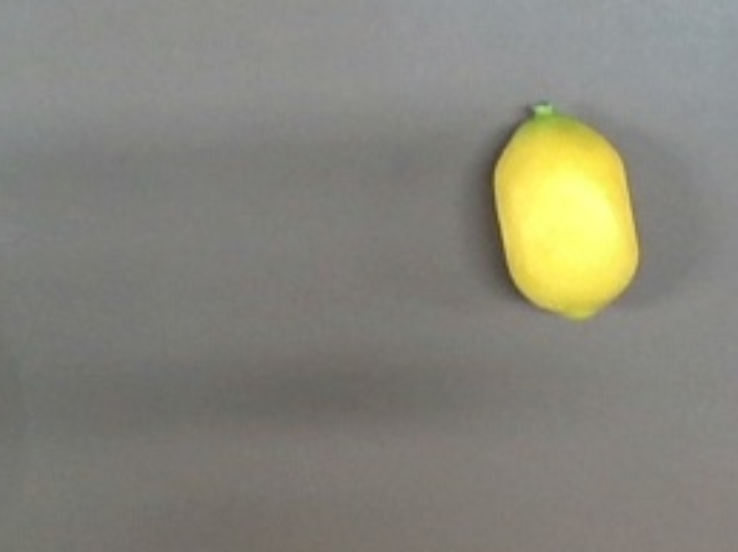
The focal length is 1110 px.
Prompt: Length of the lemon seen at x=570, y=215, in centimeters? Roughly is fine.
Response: Around 9 cm, longest side.

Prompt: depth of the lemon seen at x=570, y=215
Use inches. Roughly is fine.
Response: Maybe 18 in.

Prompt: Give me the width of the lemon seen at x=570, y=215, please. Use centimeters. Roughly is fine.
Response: 6 cm, roughly.

